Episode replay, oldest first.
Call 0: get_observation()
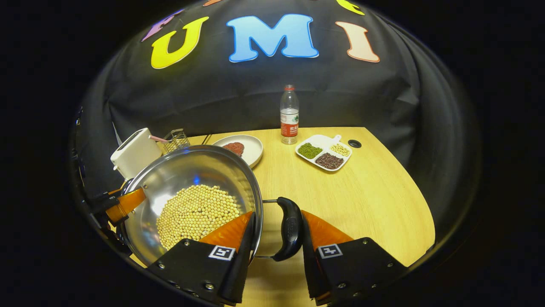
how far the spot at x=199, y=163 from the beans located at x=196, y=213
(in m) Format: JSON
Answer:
{"estimate_m": 0.100}
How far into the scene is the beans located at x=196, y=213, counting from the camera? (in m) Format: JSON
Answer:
{"estimate_m": 0.176}
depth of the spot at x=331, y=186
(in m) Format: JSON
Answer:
{"estimate_m": 0.312}
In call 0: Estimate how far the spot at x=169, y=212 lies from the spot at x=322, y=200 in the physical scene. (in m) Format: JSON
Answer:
{"estimate_m": 0.316}
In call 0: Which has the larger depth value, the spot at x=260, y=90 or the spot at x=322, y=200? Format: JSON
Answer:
{"estimate": "spot at x=260, y=90"}
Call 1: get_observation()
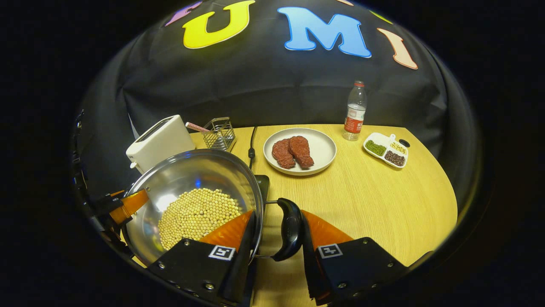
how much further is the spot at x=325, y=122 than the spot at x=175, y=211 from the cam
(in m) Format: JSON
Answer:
{"estimate_m": 0.323}
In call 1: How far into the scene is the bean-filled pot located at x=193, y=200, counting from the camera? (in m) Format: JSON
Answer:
{"estimate_m": 0.199}
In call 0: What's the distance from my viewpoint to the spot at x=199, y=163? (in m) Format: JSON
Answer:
{"estimate_m": 0.219}
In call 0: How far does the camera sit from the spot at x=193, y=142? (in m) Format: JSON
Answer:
{"estimate_m": 0.510}
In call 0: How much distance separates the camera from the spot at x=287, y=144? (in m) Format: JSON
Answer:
{"estimate_m": 0.469}
